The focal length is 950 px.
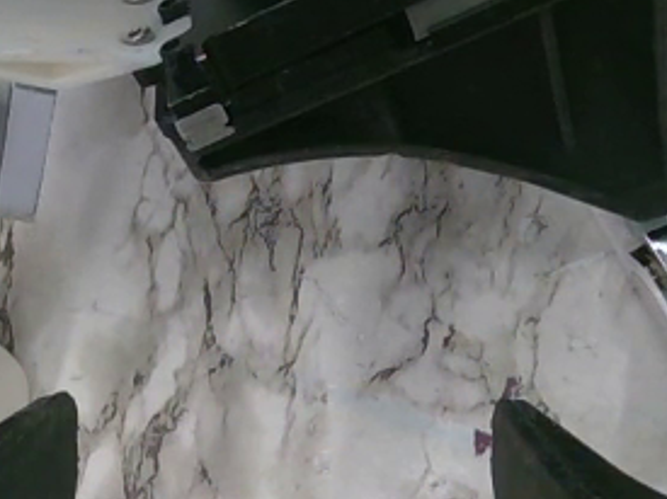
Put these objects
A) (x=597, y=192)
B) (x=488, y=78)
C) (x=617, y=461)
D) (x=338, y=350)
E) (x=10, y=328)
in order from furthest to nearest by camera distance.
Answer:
(x=10, y=328)
(x=338, y=350)
(x=617, y=461)
(x=597, y=192)
(x=488, y=78)

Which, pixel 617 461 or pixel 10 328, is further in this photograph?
pixel 10 328

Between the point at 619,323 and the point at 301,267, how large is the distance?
93 mm

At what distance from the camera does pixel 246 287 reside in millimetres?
290

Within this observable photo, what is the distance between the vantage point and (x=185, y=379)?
0.292 meters

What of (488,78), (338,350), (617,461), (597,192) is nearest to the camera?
(488,78)

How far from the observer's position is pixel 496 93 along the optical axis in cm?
20.3

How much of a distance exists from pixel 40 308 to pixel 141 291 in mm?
36

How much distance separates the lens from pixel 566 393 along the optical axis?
10.51 inches

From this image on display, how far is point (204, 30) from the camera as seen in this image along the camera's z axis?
0.547ft

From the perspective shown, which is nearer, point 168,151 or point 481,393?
point 481,393

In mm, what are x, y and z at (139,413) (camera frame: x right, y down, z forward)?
(-61, 51, 294)

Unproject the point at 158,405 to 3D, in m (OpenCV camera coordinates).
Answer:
(-0.054, 0.049, 0.293)

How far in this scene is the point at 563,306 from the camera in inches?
10.60

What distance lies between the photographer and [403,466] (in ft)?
0.901

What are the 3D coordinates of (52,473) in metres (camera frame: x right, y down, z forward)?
(-0.040, 0.032, 0.133)

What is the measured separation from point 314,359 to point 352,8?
5.55 inches

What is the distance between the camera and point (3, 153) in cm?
19.8

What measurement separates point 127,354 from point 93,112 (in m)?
0.079

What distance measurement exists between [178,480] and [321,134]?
0.144 metres

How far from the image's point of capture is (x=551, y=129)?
8.28 inches

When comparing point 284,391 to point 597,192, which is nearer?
point 597,192
